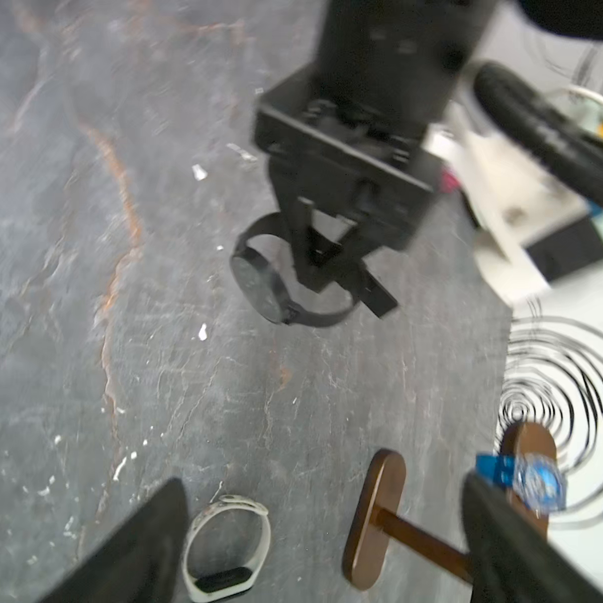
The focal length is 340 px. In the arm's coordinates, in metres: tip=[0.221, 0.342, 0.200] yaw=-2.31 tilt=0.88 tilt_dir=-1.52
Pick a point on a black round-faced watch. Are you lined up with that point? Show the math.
Black round-faced watch: pixel (261, 283)
Going straight down, the gripper lands at: (154, 399)
Offset right in the picture ≈ 0.020 m
Offset up in the picture ≈ 0.067 m
Picture right, in the arm's axes = (cos(yaw), sin(yaw)) = (cos(-2.31), sin(-2.31)) = (-0.674, -0.739)
Picture up, in the arm's axes = (-sin(yaw), cos(yaw)) = (0.739, -0.674)
Move = offset right · picture right + offset up · picture up = 0.020 · (-0.674, -0.739) + 0.067 · (0.739, -0.674) = (0.036, -0.060) m
New position = tip + move = (0.221, 0.342) + (0.036, -0.060) = (0.257, 0.282) m
Distance to move = √(0.036² + (-0.060)²) = 0.070 m
Lined up (within 0.02 m)? 0.070 ≥ 0.02, so no
